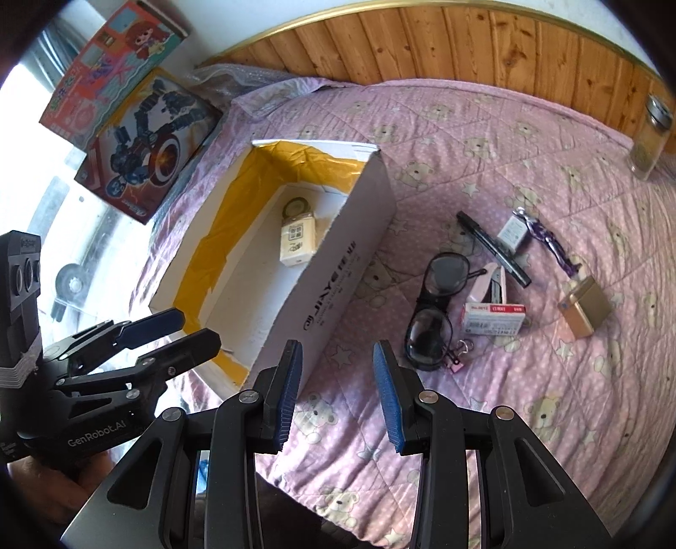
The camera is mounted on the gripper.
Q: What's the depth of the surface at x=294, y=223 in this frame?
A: approximately 15.1in
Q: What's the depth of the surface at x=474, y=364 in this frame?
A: approximately 9.9in
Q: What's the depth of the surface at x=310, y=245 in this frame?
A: approximately 14.2in
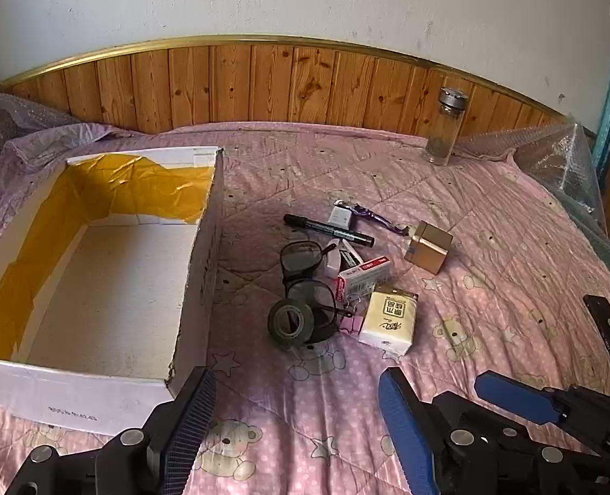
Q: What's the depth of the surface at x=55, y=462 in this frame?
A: approximately 2.0in
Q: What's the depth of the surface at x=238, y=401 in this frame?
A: approximately 10.7in
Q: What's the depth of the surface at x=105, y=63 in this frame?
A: approximately 22.6in
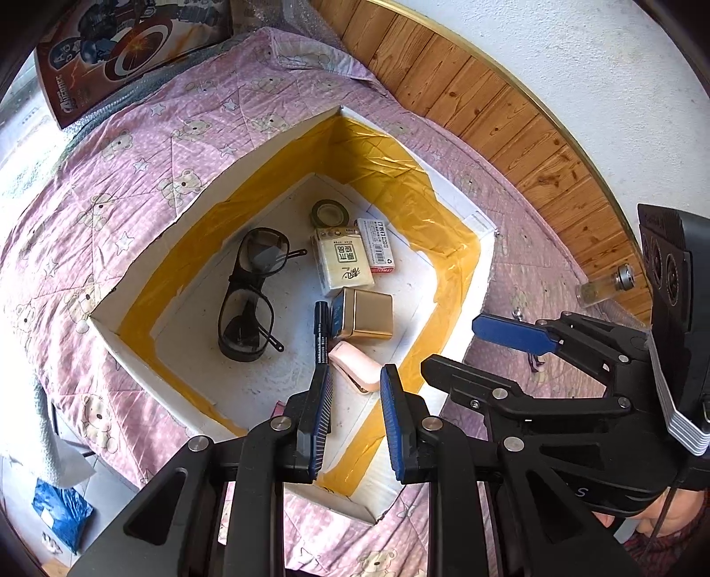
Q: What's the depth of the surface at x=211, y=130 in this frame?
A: approximately 12.4in
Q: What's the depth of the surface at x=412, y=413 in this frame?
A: approximately 3.4in
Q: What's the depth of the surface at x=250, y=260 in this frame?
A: approximately 10.9in
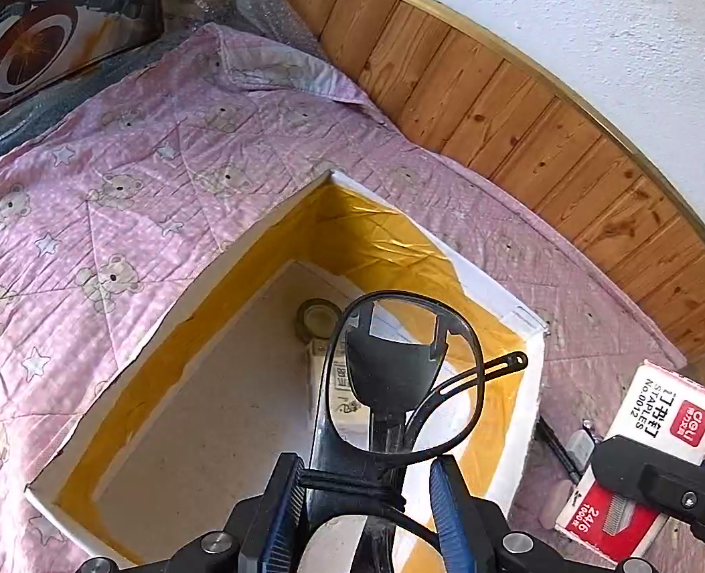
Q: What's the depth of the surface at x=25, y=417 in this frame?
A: approximately 9.1in
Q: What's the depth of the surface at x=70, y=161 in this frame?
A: approximately 14.9in
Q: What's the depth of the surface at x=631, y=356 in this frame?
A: approximately 22.8in
